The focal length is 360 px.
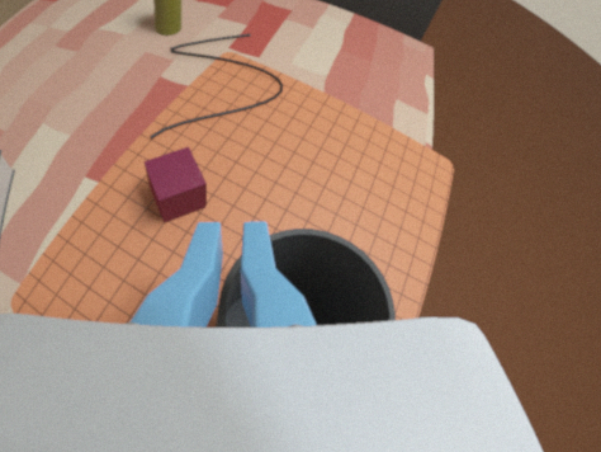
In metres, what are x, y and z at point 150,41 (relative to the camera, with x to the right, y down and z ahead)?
(-0.157, -0.197, 0.325)

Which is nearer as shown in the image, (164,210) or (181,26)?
(164,210)

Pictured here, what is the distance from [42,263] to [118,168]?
0.310ft

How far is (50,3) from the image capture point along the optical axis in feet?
1.08

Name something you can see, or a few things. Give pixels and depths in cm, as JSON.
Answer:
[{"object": "block", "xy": [176, 184], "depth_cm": 22.2}, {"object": "cylinder", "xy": [168, 4], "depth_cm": 29.8}]

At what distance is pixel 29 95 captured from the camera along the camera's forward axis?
262 millimetres

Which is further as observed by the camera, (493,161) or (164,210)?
(493,161)

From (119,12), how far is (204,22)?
0.11 m

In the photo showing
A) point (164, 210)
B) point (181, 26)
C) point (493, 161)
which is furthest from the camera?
point (493, 161)

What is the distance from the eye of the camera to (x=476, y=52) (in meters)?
2.19

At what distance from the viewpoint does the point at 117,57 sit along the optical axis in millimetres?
305

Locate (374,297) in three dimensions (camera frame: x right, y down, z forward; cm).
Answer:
(3.6, 3.5, 17.1)

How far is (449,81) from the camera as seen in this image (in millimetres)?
1888

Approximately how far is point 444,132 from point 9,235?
5.850ft

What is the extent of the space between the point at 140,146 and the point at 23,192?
0.345 ft

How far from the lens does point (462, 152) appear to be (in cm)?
162.2

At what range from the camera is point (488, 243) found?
4.648ft

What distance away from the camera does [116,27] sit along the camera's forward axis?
326mm
